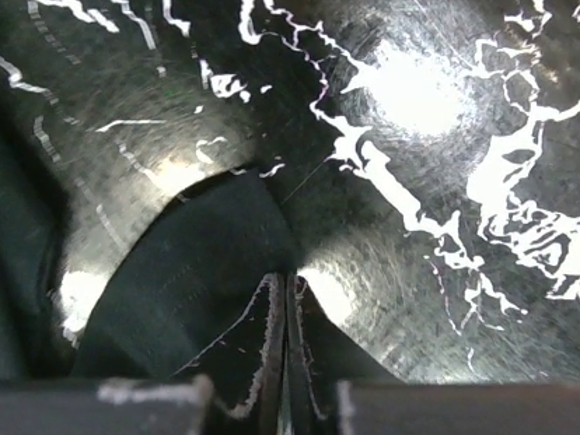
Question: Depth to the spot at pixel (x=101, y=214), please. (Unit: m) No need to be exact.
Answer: 0.15 m

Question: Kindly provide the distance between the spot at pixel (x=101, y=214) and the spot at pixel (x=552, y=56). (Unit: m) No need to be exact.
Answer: 0.12 m

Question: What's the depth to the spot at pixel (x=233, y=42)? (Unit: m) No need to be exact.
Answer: 0.13 m

